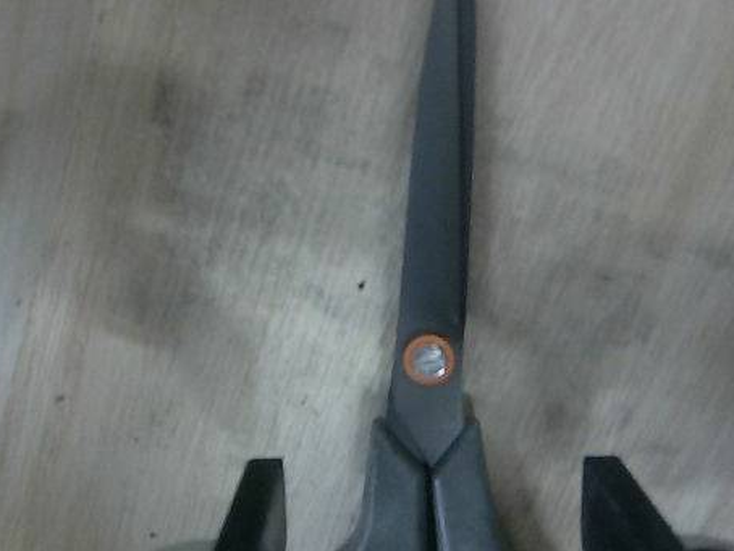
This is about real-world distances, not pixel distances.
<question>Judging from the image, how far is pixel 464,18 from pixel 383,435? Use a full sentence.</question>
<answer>A string stretched from pixel 464,18 to pixel 383,435 would measure 0.081 m.</answer>
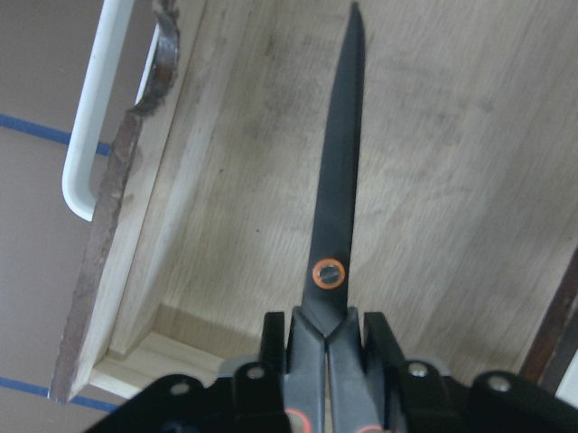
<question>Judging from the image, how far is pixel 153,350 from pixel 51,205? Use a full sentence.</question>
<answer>A string stretched from pixel 153,350 to pixel 51,205 would measure 0.186 m.</answer>
